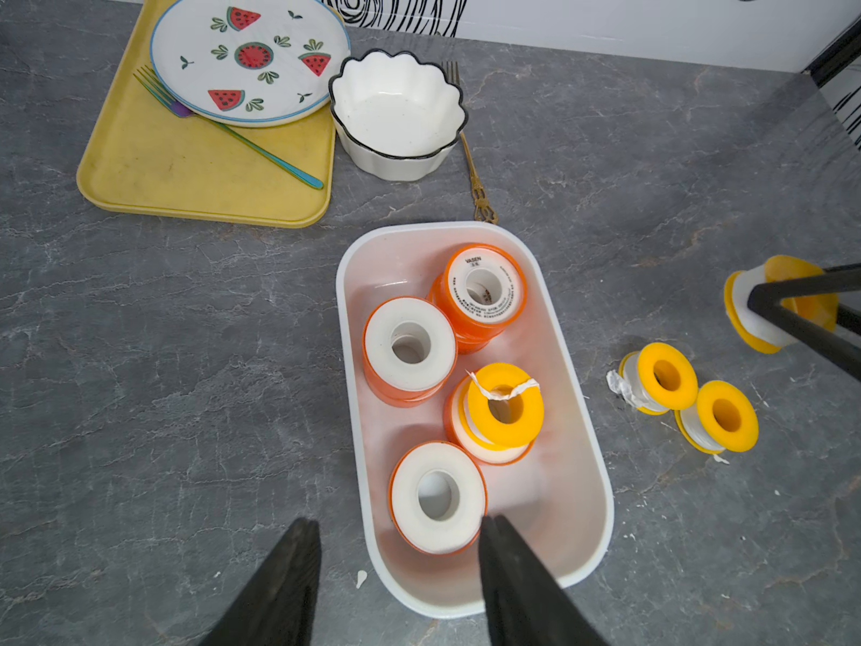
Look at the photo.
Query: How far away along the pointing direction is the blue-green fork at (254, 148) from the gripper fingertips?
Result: 341 millimeters
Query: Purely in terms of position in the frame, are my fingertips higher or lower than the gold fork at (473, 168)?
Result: lower
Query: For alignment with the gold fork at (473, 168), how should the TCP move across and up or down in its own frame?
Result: right 83 millimeters and up 53 millimeters
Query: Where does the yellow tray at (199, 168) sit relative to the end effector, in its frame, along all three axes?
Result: left 194 millimeters, up 57 millimeters and forward 318 millimeters
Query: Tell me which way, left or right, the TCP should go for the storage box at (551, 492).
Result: right
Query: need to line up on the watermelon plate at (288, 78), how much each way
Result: left 120 millimeters and up 135 millimeters
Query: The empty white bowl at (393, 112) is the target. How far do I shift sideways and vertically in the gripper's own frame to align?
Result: left 5 millimeters and up 105 millimeters
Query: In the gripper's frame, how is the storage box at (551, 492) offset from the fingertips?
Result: right 120 millimeters, down 150 millimeters and forward 136 millimeters
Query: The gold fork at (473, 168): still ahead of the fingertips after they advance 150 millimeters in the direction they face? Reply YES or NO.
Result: YES
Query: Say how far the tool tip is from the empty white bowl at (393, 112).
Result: 415 millimeters
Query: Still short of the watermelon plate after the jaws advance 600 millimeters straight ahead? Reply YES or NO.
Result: NO
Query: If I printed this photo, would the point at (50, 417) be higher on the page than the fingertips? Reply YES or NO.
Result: YES
